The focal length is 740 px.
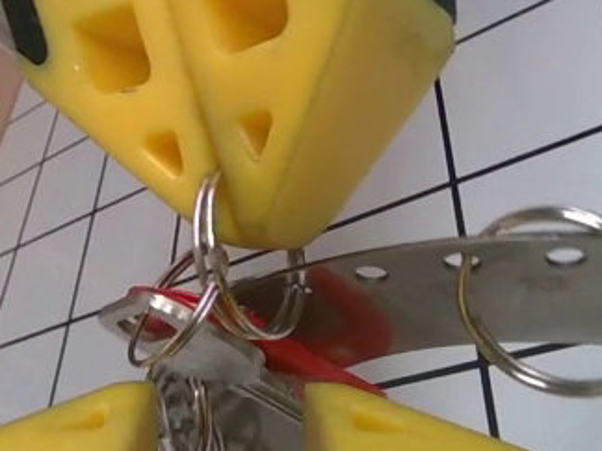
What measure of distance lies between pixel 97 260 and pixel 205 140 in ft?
1.59

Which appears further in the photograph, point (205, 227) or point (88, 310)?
point (88, 310)

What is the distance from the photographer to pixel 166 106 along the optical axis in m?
0.09

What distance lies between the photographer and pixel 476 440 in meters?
0.08

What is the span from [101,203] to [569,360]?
15.40 inches

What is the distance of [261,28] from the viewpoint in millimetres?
91

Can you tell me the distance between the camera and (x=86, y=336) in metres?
0.51

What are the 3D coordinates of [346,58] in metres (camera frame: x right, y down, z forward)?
(0.005, -0.019, 0.081)

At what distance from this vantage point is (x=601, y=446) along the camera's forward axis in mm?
295

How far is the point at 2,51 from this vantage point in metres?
0.88

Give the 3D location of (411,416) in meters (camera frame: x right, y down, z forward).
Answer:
(0.012, 0.021, 0.085)

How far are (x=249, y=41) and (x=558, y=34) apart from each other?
353 mm

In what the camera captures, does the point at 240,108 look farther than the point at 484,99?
No

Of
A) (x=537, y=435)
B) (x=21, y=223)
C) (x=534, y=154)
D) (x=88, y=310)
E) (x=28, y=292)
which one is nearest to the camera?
(x=537, y=435)

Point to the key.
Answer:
[253, 357]

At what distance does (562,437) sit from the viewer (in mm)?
303

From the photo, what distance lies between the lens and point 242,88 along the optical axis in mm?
84
